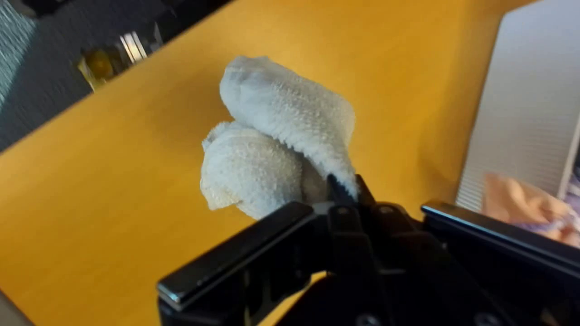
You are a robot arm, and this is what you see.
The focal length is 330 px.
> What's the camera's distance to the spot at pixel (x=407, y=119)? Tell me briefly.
Roughly 48.1 cm.
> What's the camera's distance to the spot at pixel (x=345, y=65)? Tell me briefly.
Roughly 45.4 cm.
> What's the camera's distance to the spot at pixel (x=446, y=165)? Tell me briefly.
Roughly 50.3 cm.
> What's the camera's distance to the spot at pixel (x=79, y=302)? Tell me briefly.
Roughly 44.6 cm.
